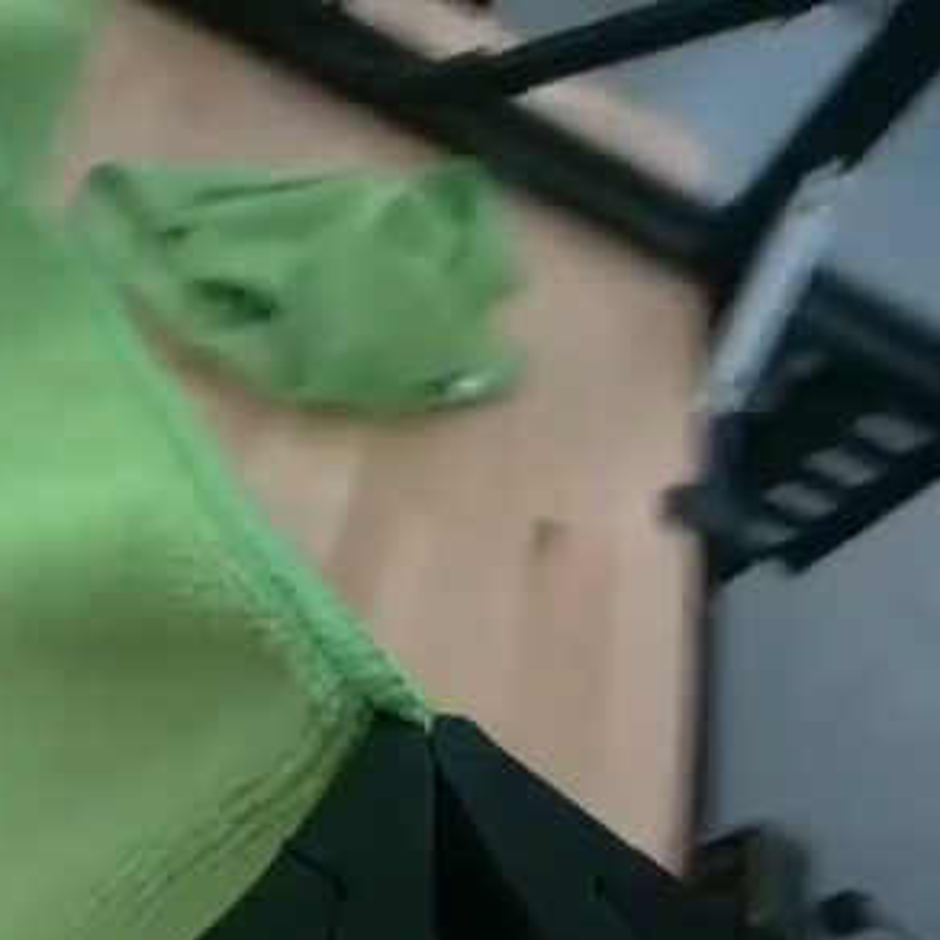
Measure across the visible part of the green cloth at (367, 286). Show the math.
Physical span ≈ 18.6 cm
Edge pixels: (134, 289), (517, 285)
Apparent span = sqrt((517 - 134)^2 + (289 - 285)^2) = 383 px
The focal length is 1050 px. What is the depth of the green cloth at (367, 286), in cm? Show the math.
Depth = focal length * physical span / apparent span = 1050 * 18.6 / 383 = 51.0 cm
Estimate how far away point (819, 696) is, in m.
1.82
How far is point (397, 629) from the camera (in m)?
0.46
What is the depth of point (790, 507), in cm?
79.8
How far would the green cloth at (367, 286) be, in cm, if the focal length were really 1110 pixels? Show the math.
Depth = focal length * physical span / apparent span = 1110 * 18.6 / 383 = 53.9 cm
